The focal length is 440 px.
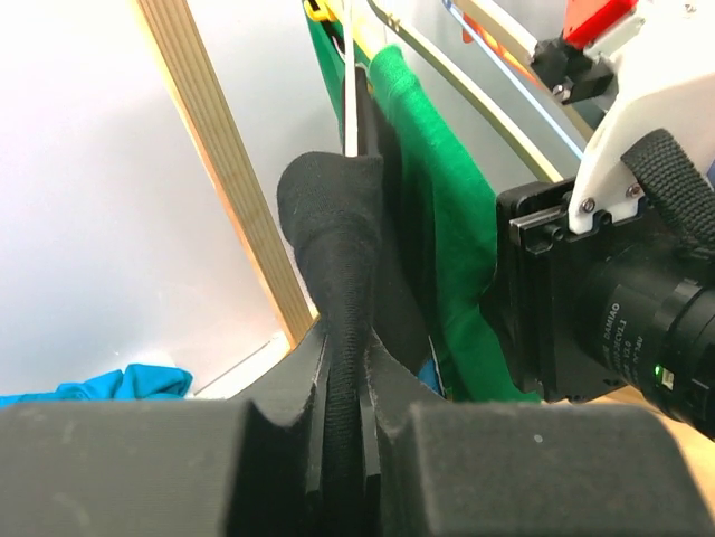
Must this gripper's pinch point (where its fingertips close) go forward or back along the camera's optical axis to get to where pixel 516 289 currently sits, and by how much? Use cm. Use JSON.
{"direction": "forward", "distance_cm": 2.8}

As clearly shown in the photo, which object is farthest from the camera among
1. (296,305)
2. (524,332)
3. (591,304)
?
(296,305)

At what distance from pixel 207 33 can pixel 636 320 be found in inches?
20.54

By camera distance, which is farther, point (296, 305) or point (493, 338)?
point (296, 305)

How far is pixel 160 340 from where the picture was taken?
2.097 ft

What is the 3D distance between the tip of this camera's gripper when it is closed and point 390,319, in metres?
0.050

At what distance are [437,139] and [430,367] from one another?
112 millimetres

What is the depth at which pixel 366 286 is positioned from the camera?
0.134 m

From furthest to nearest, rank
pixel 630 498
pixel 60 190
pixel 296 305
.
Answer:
pixel 296 305 > pixel 60 190 > pixel 630 498

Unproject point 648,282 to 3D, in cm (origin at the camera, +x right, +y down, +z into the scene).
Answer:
(10.0, 0.3, 14.5)

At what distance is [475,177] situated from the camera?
0.696 ft

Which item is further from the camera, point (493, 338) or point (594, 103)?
point (493, 338)

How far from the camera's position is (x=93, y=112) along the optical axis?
18.40 inches

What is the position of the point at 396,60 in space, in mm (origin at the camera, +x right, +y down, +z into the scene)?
(24, -109, 224)

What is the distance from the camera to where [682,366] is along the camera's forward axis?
0.129 m

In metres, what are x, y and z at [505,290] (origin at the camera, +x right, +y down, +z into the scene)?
(0.070, 0.008, 0.196)

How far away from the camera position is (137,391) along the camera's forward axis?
0.498 m

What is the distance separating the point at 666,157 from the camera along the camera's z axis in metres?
0.134

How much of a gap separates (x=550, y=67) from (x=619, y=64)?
23 millimetres

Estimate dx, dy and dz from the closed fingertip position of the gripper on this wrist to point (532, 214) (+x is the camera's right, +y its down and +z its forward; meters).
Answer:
(0.072, -0.041, 0.019)

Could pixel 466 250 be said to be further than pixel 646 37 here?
Yes

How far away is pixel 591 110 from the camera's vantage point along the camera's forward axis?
0.155 metres

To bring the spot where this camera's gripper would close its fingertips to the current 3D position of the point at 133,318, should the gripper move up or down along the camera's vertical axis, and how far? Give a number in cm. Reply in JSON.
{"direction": "down", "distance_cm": 4.5}

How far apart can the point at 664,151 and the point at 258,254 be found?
43.5 centimetres

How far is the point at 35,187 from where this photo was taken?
18.46 inches

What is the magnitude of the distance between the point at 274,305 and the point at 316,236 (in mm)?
444
